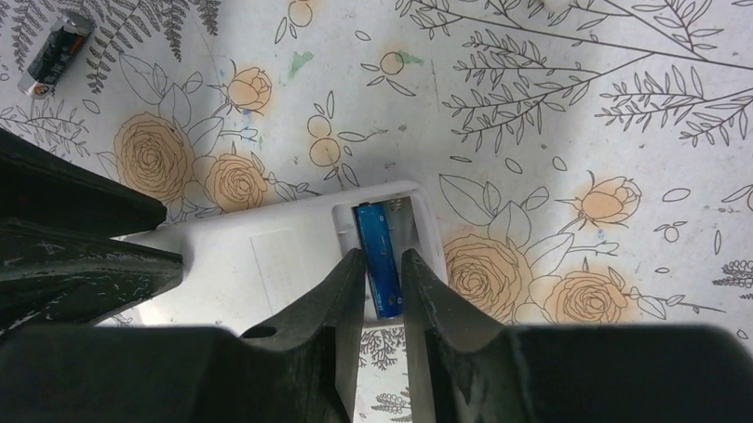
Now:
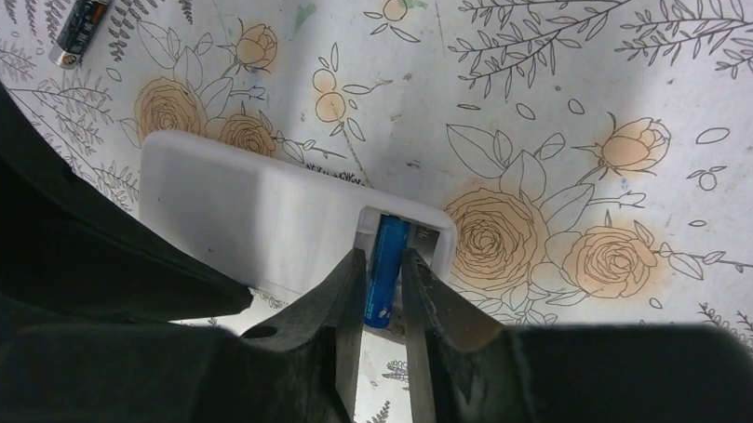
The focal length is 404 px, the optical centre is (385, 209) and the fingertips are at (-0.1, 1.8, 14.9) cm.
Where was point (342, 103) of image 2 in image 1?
[336, 149]
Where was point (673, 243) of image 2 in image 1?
[641, 287]
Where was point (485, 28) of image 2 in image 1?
[478, 87]
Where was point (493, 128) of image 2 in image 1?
[483, 180]
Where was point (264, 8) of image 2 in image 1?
[259, 52]
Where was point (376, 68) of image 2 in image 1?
[372, 117]
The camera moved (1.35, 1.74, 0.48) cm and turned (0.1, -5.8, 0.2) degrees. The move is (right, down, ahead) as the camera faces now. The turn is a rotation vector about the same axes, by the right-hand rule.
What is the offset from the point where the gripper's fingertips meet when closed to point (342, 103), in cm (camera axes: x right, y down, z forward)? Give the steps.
Match in image 1: (336, 149)
Lens distortion: small
Corrected for the turn = (336, 149) rotated by (-0.1, 5.8, -0.2) degrees = (377, 150)
Shift in y = 150 - 103 = 47 px
Pixels from centre = 150 - 209 = -59 px
Depth = (focal length * move down - pixels from centre * move ahead) / shift = (404 * 1.74 - (-59) * 0.48) / 47 = (702.96 - (-28.32)) / 47 = 731.28 / 47 = 15.6 cm
Right of the camera = (x - centre x) * depth / focal length = (342 - 385) * 15.6 / 404 = -1.7 cm
Down from the camera = (y - centre y) * depth / focal length = (103 - 209) * 15.6 / 404 = -4.1 cm
Offset = (right, down, depth) - fingertips = (-1.7, -4.1, 15.6) - (-0.1, 1.8, 14.9) = (-1.6, -5.9, 0.7) cm
Is that point where the fingertips would close? no
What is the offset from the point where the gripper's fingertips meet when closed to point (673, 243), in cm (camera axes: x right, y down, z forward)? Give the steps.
Match in image 1: (641, 287)
Lens distortion: small
Corrected for the turn = (641, 287) rotated by (-0.1, 5.8, -0.2) degrees = (703, 293)
Shift in y = 293 - 243 = 50 px
Pixels from centre = 293 - 209 = 84 px
Depth = (focal length * move down - pixels from centre * move ahead) / shift = (404 * 1.74 - 84 * 0.48) / 50 = (702.96 - 40.32) / 50 = 662.64 / 50 = 13.3 cm
Right of the camera = (x - centre x) * depth / focal length = (673 - 385) * 13.3 / 404 = 9.5 cm
Down from the camera = (y - centre y) * depth / focal length = (243 - 209) * 13.3 / 404 = 1.1 cm
Offset = (right, down, depth) - fingertips = (9.5, 1.1, 13.3) - (-0.1, 1.8, 14.9) = (9.6, -0.7, -1.6) cm
Is that point where the fingertips would close? no
